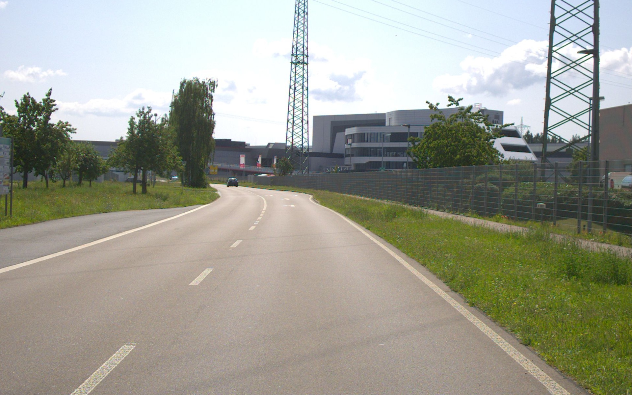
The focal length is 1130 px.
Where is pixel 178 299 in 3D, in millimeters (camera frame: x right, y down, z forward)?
(-1702, 1318, 14150)

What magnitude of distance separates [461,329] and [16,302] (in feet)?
17.9

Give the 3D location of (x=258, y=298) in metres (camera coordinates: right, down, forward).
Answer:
(-0.71, 1.32, 14.29)

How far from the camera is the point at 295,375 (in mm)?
8684

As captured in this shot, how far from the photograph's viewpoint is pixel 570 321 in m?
11.1

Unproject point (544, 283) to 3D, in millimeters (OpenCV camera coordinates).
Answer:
(3211, 1248, 15726)

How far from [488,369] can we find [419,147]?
58.3m

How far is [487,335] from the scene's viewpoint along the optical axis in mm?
11142

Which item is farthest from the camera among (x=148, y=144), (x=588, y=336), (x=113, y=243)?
(x=148, y=144)

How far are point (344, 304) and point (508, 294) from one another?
223 centimetres

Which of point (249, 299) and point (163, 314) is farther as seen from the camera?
point (249, 299)

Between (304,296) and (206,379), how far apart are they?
6.21 metres

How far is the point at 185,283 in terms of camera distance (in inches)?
637

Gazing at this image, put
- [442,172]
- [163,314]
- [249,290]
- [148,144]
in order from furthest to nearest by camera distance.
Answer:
[148,144], [442,172], [249,290], [163,314]

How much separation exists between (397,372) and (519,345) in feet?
6.73

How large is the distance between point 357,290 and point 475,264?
4.23 metres

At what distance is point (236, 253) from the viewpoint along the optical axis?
22297 mm

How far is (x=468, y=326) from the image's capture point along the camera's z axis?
1171cm

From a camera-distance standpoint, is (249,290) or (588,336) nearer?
(588,336)

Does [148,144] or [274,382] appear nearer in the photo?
[274,382]

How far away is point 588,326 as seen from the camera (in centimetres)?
1131

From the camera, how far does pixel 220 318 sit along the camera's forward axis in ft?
40.0

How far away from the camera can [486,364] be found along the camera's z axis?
9412 mm
